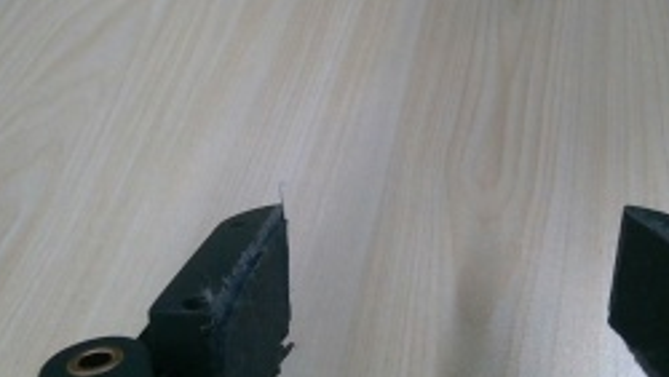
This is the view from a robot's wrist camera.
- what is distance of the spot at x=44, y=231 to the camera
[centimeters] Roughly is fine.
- 21cm from the camera.
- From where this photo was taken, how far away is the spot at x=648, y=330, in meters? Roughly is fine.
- Approximately 0.09m.
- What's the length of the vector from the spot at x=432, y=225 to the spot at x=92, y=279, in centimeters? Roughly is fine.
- Around 11cm.
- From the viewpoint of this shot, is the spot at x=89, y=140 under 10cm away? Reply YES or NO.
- NO
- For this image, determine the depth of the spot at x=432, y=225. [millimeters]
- 189mm or so.
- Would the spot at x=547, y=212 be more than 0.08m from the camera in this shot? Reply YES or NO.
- YES
